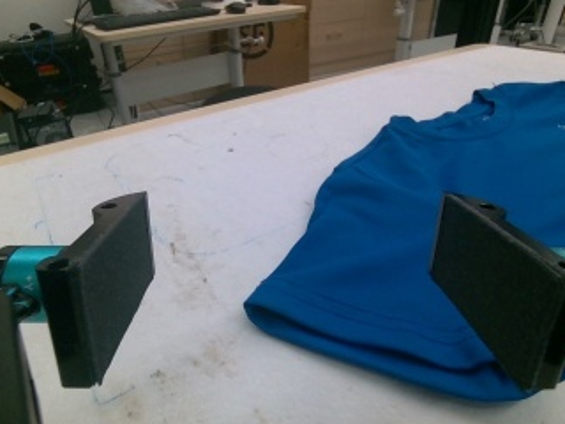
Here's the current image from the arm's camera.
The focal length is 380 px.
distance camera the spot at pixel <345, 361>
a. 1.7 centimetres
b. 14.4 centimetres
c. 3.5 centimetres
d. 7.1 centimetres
b
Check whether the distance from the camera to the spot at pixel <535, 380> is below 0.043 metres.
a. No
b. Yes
a
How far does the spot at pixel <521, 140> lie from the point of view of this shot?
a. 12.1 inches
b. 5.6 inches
a
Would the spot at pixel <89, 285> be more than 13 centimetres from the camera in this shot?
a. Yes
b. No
b
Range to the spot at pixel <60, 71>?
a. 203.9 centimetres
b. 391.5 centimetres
a
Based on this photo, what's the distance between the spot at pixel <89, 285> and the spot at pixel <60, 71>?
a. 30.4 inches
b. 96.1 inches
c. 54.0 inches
b
